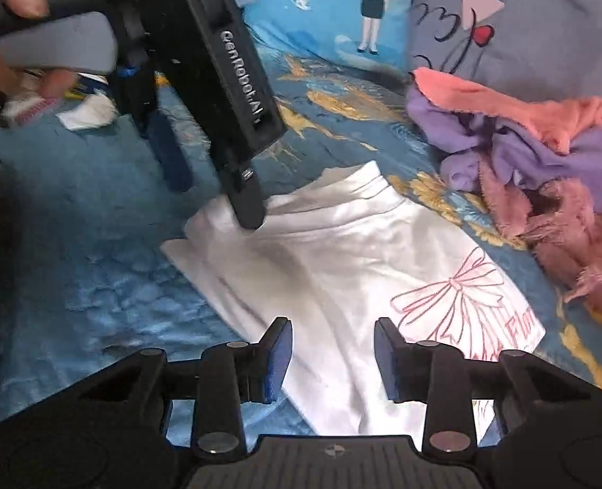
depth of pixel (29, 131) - 280 millimetres.
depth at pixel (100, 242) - 223 millimetres.
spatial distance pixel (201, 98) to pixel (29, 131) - 242 millimetres.
